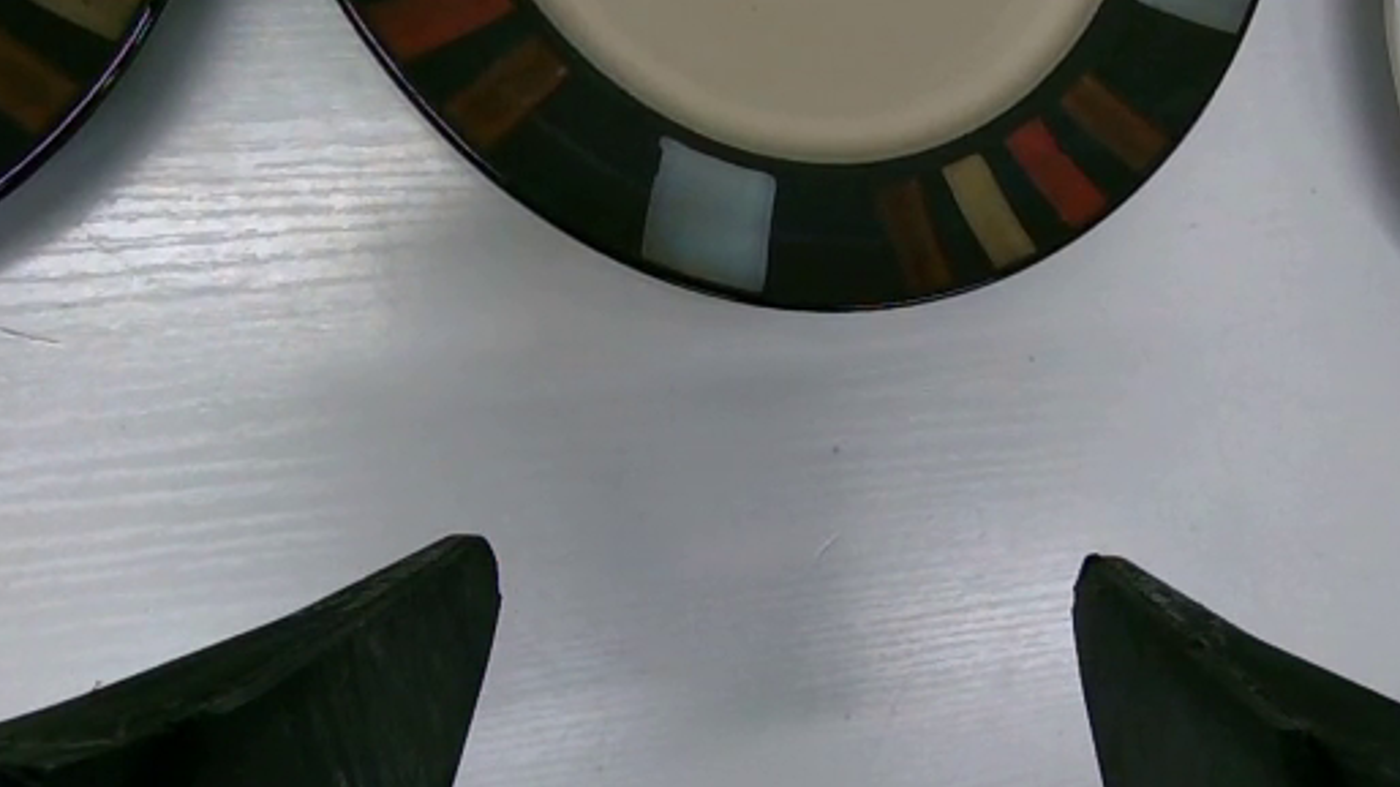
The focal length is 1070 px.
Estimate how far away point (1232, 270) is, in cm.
29.2
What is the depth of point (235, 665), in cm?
9.6
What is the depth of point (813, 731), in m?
0.28
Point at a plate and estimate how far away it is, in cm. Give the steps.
Pixel: (807, 44)
Edges: (374, 47), (1235, 47)
Size in pixels = 1235 - 374 = 861 px
Physical size ~ 19.0 cm
Distance = focal length * physical size / size in pixels = 1070 * 19.0 / 861 = 23.6 cm
